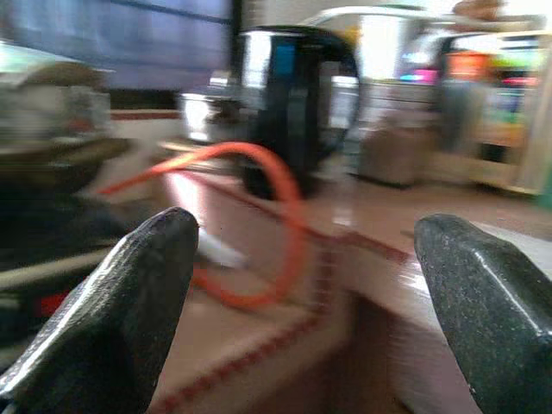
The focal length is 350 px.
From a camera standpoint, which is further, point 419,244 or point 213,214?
point 213,214

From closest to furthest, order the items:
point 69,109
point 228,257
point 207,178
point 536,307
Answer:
point 536,307, point 69,109, point 228,257, point 207,178

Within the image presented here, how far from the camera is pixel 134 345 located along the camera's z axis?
6.3 centimetres

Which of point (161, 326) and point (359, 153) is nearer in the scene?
point (161, 326)

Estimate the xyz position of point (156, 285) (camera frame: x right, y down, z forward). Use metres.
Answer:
(-0.024, 0.017, 0.070)

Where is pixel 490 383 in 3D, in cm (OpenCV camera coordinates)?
(4.2, 3.6, 6.8)

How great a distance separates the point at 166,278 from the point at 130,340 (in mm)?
16

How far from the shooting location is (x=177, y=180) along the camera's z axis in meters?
0.66

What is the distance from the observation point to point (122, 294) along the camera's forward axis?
6.1cm

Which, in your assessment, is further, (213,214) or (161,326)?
(213,214)

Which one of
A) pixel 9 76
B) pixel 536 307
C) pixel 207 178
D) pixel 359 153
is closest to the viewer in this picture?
pixel 536 307

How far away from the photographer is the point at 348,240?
1.449 feet

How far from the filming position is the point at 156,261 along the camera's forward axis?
0.07m

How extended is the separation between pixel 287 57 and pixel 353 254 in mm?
316

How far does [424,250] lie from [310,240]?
353mm

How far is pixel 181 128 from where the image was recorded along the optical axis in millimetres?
711

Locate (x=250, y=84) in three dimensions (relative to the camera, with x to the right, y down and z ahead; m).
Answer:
(-0.039, -0.182, 0.539)

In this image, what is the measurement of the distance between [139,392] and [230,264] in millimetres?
442

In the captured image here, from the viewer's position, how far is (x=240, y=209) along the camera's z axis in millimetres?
515

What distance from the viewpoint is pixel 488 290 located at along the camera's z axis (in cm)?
6.7

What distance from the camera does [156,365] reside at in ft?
0.24

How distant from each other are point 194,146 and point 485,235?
676 millimetres
